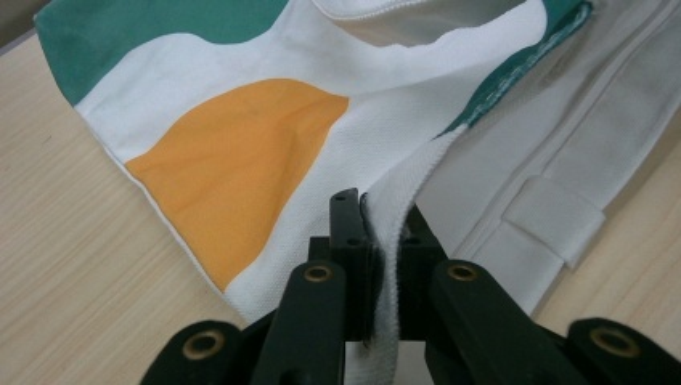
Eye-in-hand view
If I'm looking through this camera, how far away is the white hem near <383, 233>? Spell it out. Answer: Nine centimetres.
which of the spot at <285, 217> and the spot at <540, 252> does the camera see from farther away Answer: The spot at <285, 217>.
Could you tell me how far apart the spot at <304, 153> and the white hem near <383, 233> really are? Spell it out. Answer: Ten centimetres.
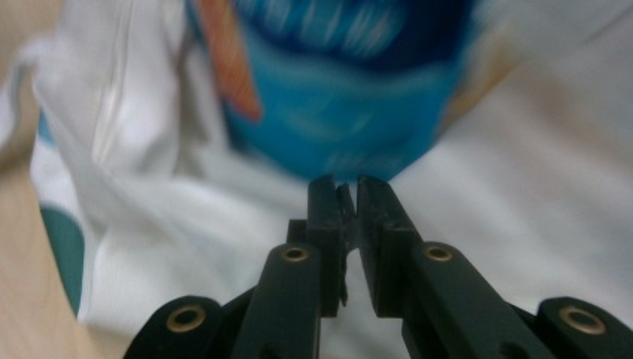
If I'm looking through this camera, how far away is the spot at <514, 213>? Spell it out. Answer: Seventeen centimetres.
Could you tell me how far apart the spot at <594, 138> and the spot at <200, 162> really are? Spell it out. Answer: Twenty-three centimetres.
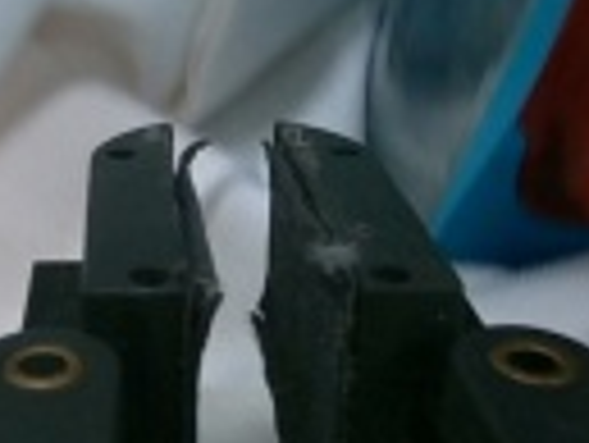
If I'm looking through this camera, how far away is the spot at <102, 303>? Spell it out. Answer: Eight centimetres.
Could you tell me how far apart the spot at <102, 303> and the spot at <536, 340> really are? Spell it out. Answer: Three centimetres.
